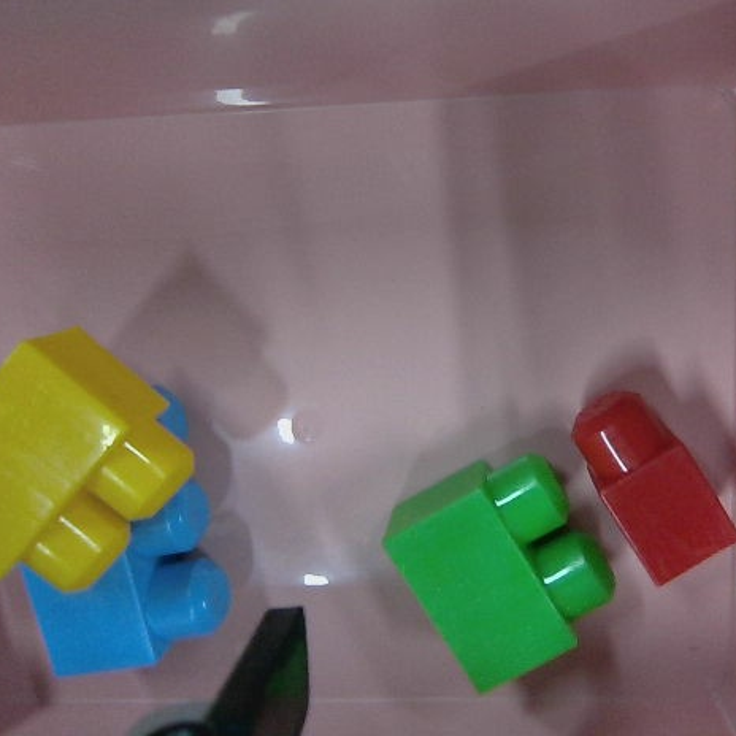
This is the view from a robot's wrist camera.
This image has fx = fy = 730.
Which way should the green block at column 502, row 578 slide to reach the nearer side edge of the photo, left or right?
right

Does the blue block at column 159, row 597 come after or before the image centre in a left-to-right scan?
before

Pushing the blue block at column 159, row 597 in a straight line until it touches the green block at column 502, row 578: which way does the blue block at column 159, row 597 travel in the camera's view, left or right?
right

